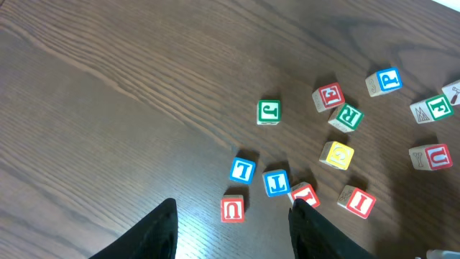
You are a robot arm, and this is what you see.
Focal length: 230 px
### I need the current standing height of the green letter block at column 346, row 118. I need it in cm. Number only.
3.0

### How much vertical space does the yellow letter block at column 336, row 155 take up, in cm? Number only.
3.1

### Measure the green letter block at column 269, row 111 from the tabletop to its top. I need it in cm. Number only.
3.1

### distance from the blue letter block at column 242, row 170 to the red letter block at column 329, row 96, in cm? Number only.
15.7

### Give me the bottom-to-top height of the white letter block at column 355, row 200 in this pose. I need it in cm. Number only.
3.1

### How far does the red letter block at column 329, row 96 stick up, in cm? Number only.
3.1

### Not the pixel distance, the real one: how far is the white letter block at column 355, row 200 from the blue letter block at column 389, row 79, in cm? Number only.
17.2

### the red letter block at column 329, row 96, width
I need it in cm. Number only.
3.7

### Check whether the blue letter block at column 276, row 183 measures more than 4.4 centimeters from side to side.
no

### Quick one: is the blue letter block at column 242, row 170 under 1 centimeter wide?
no

